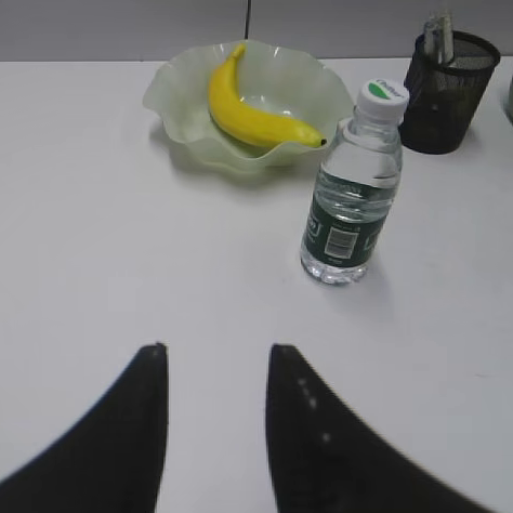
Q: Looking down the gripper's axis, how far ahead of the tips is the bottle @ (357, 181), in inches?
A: 10.0 inches
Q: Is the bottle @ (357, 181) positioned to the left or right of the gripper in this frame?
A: right
